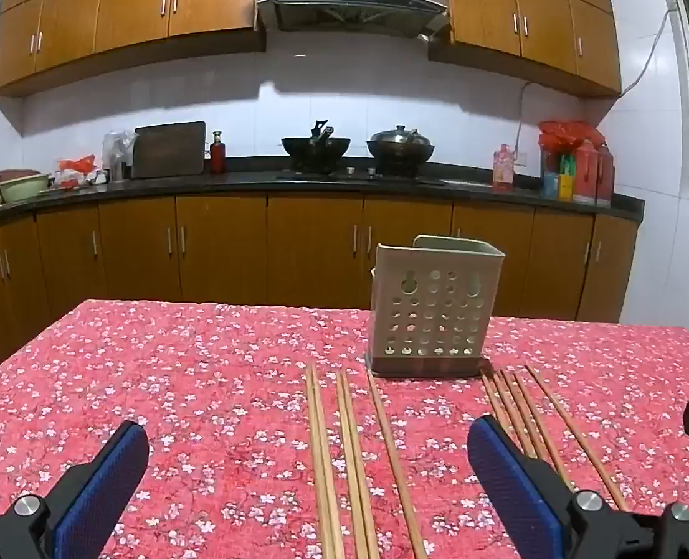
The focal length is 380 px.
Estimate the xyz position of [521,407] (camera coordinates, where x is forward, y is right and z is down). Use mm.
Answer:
(355, 187, 128)

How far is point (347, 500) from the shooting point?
24.2 centimetres

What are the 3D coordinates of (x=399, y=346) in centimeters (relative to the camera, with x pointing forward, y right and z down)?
(40.1, 5.8, 7.0)

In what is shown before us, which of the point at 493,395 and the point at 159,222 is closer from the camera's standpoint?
the point at 493,395

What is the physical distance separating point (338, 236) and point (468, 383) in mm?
1195

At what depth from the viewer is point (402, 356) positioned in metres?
0.405

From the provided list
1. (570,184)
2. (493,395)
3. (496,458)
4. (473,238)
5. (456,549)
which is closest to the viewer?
(496,458)

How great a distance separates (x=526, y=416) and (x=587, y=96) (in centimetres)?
248.6

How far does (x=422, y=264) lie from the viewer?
37.1cm

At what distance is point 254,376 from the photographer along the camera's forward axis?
0.391 meters

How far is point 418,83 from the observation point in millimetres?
1924

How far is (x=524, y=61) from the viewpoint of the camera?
5.352 ft

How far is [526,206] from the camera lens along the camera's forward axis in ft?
5.209

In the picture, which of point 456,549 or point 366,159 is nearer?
point 456,549

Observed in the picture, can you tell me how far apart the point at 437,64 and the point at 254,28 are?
3.357 ft

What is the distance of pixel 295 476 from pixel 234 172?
192.0cm

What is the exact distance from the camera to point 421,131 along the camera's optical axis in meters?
2.000

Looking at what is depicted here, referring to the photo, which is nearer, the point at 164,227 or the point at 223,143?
the point at 164,227

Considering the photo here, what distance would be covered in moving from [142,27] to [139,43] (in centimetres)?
8.8

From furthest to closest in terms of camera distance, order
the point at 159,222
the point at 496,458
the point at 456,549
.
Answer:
1. the point at 159,222
2. the point at 456,549
3. the point at 496,458

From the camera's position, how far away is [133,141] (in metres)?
1.793

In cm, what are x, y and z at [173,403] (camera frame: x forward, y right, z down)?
(32.8, -16.3, 11.8)

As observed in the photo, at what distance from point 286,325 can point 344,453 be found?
9.97 inches
